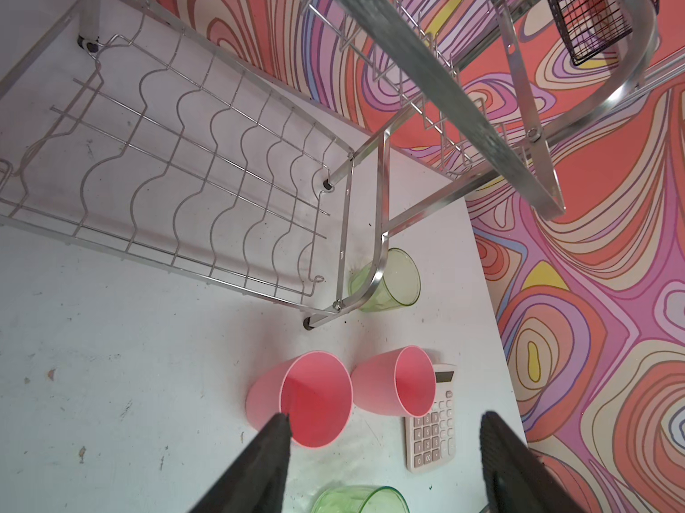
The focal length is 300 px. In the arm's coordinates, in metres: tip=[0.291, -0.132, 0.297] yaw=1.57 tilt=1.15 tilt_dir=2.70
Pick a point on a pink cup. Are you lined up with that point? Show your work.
Pink cup: at (393, 381)
Spot straight below the gripper: (160, 438)
Error right in the image ~ 0.195 m
Error up in the image ~ 0.054 m
Image right, in the arm's axes = (cos(yaw), sin(yaw)) = (cos(1.57), sin(1.57)) = (0.001, 1.000)
Image up, in the arm's axes = (-sin(yaw), cos(yaw)) = (-1.000, 0.001)
Move = error right * image right + error up * image up = 0.195 * (0.001, 1.000) + 0.054 * (-1.000, 0.001) = (-0.054, 0.195) m
New position = tip + move = (0.291, -0.132) + (-0.054, 0.195) = (0.237, 0.063) m
Distance to move = sqrt((-0.054)**2 + 0.195**2) = 0.202 m
Lined up (within 0.02 m)? 0.202 >= 0.02, so no
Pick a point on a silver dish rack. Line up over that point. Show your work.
Silver dish rack: at (208, 189)
Spot straight below the gripper: (160, 438)
Error right in the image ~ -0.028 m (as if seen from straight overhead; perspective puts the point's pixel right of the landing spot)
Error up in the image ~ 0.252 m
Image right, in the arm's axes = (cos(yaw), sin(yaw)) = (cos(1.57), sin(1.57)) = (0.001, 1.000)
Image up, in the arm's axes = (-sin(yaw), cos(yaw)) = (-1.000, 0.001)
Move = error right * image right + error up * image up = -0.028 * (0.001, 1.000) + 0.252 * (-1.000, 0.001) = (-0.252, -0.028) m
New position = tip + move = (0.291, -0.132) + (-0.252, -0.028) = (0.039, -0.160) m
Distance to move = sqrt((-0.252)**2 + (-0.028)**2) = 0.254 m
Lined up to begin with (within 0.02 m)? 0.254 >= 0.02, so no
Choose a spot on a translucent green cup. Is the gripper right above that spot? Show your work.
Translucent green cup: at (357, 508)
Spot straight below the gripper: (160, 438)
Error right in the image ~ 0.163 m
Error up in the image ~ -0.057 m
Image right, in the arm's axes = (cos(yaw), sin(yaw)) = (cos(1.57), sin(1.57)) = (0.001, 1.000)
Image up, in the arm's axes = (-sin(yaw), cos(yaw)) = (-1.000, 0.001)
Move = error right * image right + error up * image up = 0.163 * (0.001, 1.000) + (-0.057) * (-1.000, 0.001) = (0.057, 0.163) m
New position = tip + move = (0.291, -0.132) + (0.057, 0.163) = (0.348, 0.031) m
Distance to move = sqrt(0.057**2 + 0.163**2) = 0.173 m
Lined up (within 0.02 m)? 0.173 >= 0.02, so no
